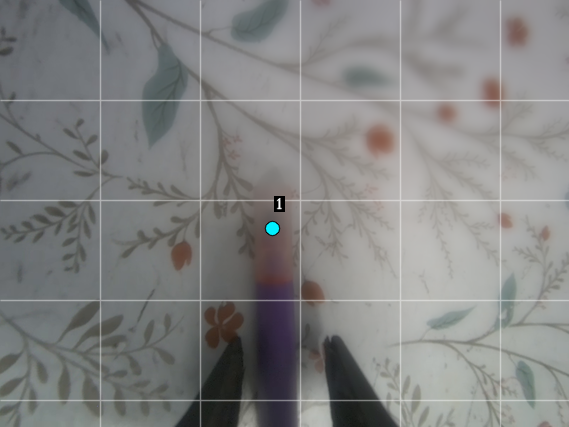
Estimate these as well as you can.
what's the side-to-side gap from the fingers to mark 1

About 0.4 cm left.

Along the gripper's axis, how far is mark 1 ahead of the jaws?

About 2.6 cm along the axis.

